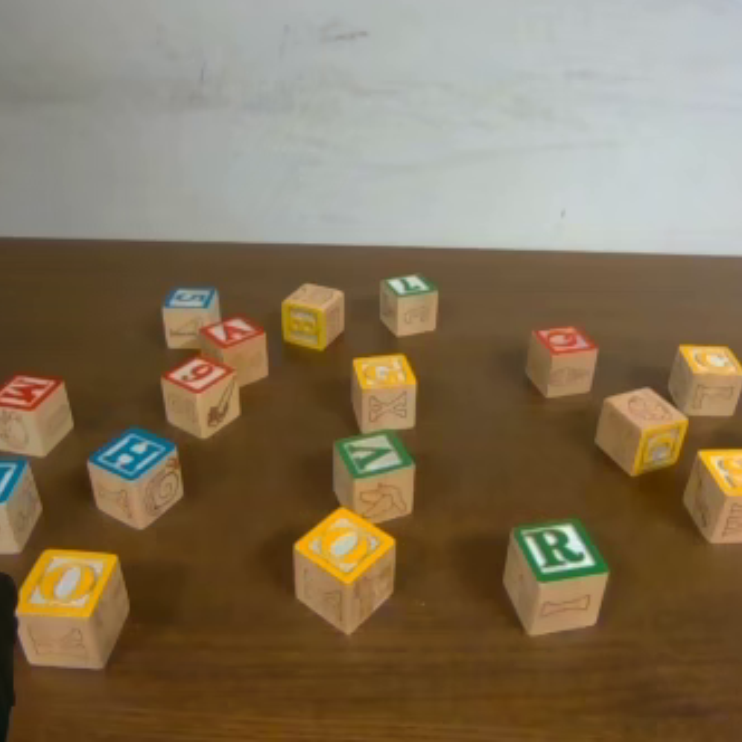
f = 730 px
Suppose the yellow block at column 74, row 606 is slid to the left in the camera's view while the gripper stays still. Relative to the gripper, is the yellow block at column 74, row 606 moving toward it or away from it?
(A) away from it
(B) toward it
Answer:
(A) away from it
If something were placed exactly halfway between the yellow-topped block at column 343, row 568 and the yellow block at column 74, row 606, would it appear to the left of the yellow-topped block at column 343, row 568?
(A) no
(B) yes
Answer:
(B) yes
